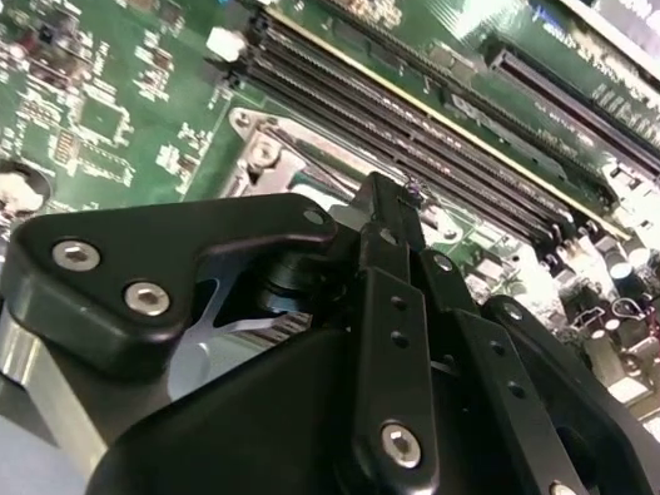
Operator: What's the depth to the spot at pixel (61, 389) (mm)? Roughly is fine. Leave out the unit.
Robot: 68
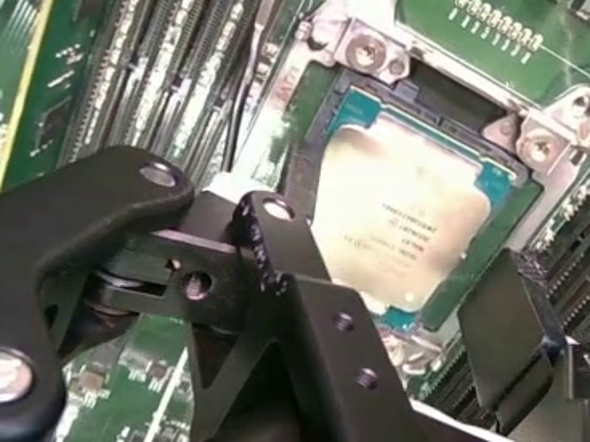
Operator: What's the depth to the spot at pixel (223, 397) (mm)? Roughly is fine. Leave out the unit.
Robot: 99
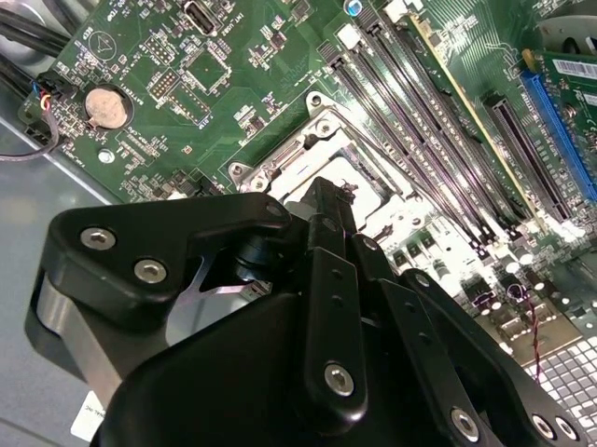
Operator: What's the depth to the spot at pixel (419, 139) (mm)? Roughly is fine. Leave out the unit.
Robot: 193
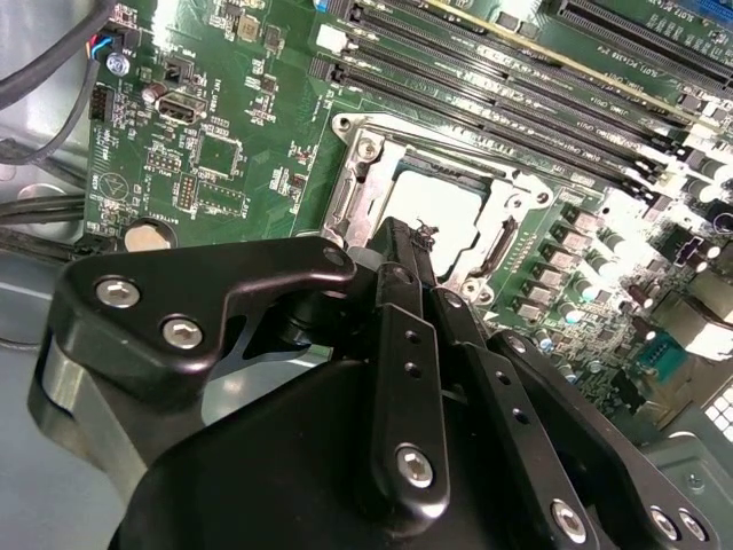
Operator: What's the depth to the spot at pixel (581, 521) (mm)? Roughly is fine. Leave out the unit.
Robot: 65
